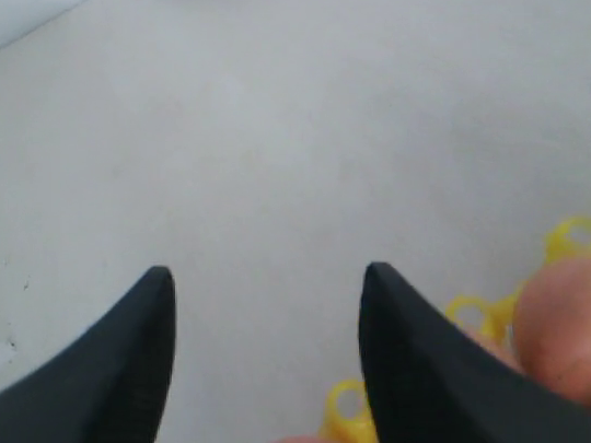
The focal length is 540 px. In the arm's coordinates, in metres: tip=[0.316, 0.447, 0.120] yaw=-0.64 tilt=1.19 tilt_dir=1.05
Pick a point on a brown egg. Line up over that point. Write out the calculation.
Brown egg: pixel (568, 306)
Spot straight below the gripper: (333, 432)
Offset right in the picture ≈ 0.075 m
Offset up in the picture ≈ 0.018 m
Picture right, in the arm's axes = (cos(yaw), sin(yaw)) = (cos(-0.64), sin(-0.64)) = (0.802, -0.597)
Picture up, in the arm's axes = (-sin(yaw), cos(yaw)) = (0.597, 0.802)
Move = offset right × picture right + offset up × picture up = 0.075 × (0.802, -0.597) + 0.018 × (0.597, 0.802) = (0.071, -0.030) m
New position = tip + move = (0.316, 0.447) + (0.071, -0.030) = (0.387, 0.417) m
Distance to move = √(0.071² + (-0.030)²) = 0.077 m
Lined up already (within 0.02 m)? 0.077 ≥ 0.02, so no
